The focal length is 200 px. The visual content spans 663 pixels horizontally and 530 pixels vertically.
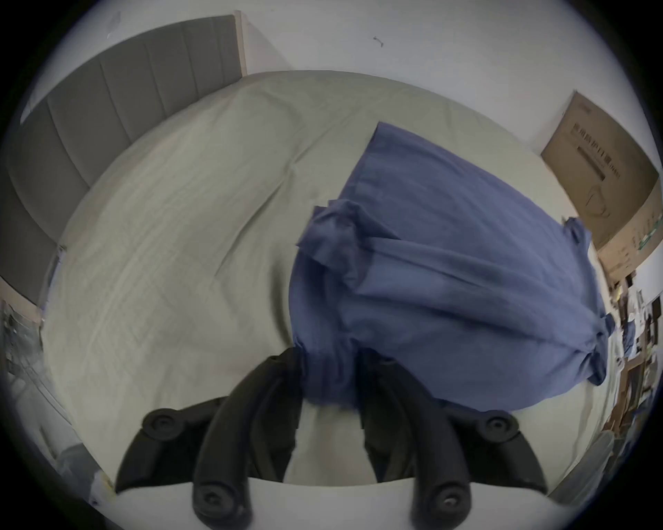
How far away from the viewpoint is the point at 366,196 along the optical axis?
0.525 feet

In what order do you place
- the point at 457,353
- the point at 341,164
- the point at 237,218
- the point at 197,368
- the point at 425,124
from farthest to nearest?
the point at 425,124 > the point at 341,164 > the point at 237,218 > the point at 457,353 > the point at 197,368

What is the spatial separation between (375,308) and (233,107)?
17.17 inches

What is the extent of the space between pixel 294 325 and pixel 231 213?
10.5cm

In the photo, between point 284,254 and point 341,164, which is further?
point 341,164

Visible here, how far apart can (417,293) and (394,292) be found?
0.017 m

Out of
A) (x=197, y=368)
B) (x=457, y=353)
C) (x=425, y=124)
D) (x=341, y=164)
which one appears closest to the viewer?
(x=197, y=368)

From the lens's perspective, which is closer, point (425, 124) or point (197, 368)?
point (197, 368)

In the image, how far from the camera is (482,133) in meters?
0.295

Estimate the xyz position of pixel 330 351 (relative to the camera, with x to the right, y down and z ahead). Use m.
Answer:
(-0.001, 0.050, 0.106)

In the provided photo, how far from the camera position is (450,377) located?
0.111 meters

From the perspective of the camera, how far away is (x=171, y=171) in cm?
17.8

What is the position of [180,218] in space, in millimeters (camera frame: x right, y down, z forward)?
(-140, -44, 142)

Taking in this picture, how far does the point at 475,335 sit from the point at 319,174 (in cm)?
19.3

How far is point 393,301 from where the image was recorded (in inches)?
5.04

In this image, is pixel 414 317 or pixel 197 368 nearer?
pixel 197 368

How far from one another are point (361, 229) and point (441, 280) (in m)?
0.072

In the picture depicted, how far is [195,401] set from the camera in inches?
3.21

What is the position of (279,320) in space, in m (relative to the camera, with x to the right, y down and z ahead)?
(-0.031, 0.033, 0.111)

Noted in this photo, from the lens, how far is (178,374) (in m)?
0.087

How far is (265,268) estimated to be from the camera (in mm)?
125

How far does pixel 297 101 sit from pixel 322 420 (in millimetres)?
435

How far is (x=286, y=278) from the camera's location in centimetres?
12.3
